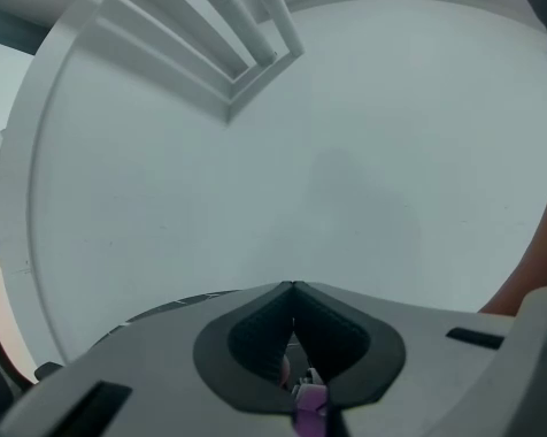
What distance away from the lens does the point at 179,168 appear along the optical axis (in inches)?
31.50

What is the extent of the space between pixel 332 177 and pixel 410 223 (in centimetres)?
41.9

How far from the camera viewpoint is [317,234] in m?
0.83

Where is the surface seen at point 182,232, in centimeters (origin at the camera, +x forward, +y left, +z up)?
(85.6, 47.0, -7.9)

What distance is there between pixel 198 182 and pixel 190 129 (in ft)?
0.94

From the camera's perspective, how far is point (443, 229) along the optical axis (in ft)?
1.85

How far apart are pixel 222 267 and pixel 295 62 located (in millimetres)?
1351

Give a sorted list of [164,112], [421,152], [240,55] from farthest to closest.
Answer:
[240,55]
[164,112]
[421,152]

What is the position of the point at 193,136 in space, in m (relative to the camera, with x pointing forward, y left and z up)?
(0.831, 0.435, 0.428)

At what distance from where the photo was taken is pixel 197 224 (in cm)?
93.7

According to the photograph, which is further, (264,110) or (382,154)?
(264,110)

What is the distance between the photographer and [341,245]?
2.556 feet

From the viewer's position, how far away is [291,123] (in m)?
0.83

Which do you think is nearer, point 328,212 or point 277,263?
point 328,212

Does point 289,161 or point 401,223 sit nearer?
point 401,223

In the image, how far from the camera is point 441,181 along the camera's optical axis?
1.792 feet

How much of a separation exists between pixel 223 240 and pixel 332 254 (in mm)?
653

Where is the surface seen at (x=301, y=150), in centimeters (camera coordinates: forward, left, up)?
(82.4, -13.9, 34.6)

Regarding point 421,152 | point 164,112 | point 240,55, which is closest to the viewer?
point 421,152

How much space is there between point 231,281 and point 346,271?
70.4cm

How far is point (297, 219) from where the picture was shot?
86.8 centimetres

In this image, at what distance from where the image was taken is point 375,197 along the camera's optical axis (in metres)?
0.69

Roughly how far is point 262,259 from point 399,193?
30.45 inches
